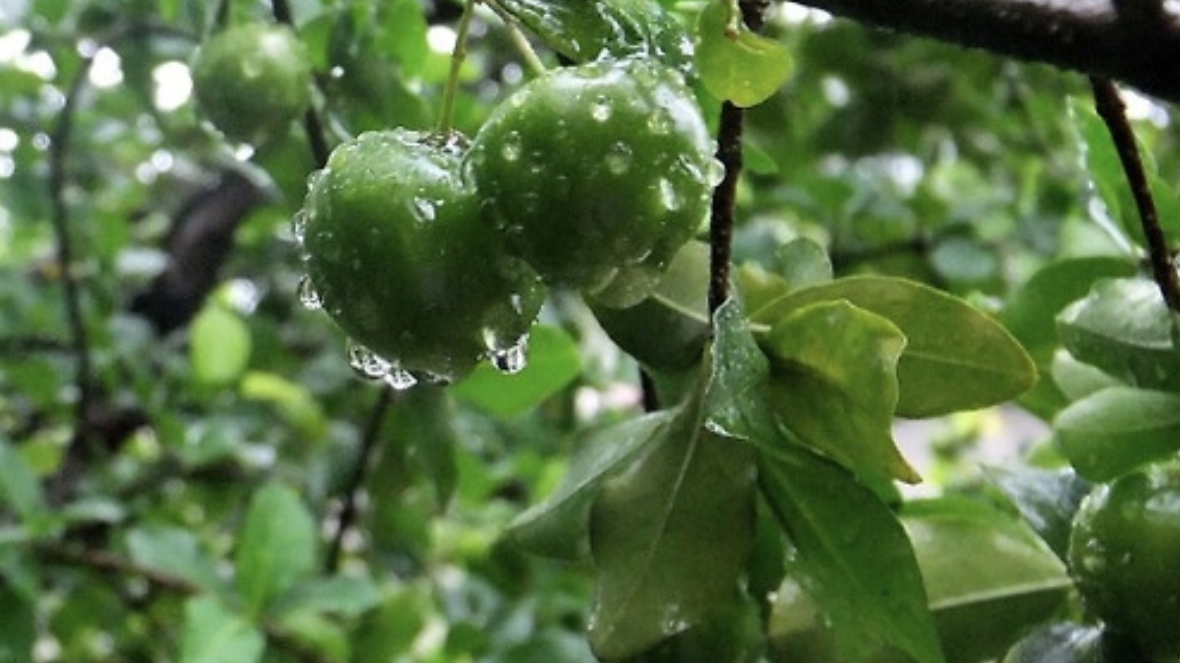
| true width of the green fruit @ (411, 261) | 0.02 m |
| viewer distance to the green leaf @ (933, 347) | 0.19 m |
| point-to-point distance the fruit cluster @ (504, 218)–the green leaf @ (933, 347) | 0.04 m |
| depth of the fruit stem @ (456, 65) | 0.18 m |
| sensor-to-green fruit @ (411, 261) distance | 0.18 m |
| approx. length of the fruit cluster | 0.03 m |
